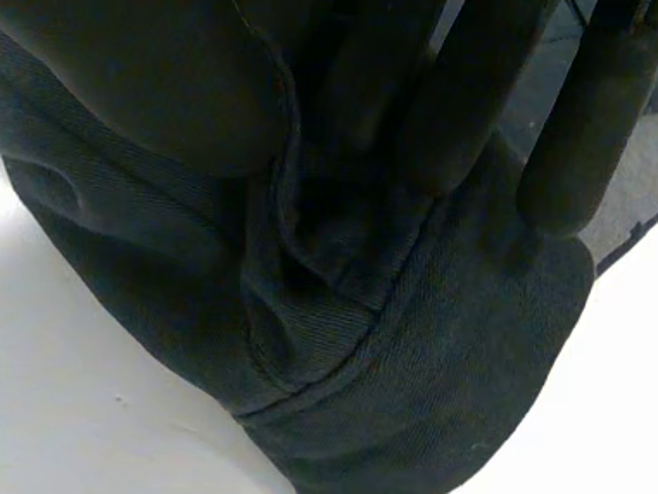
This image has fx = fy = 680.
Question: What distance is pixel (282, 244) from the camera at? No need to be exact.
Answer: 11 cm

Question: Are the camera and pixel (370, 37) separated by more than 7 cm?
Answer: yes

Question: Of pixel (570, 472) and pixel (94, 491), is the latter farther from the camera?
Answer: no

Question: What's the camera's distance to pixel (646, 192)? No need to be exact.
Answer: 25 cm

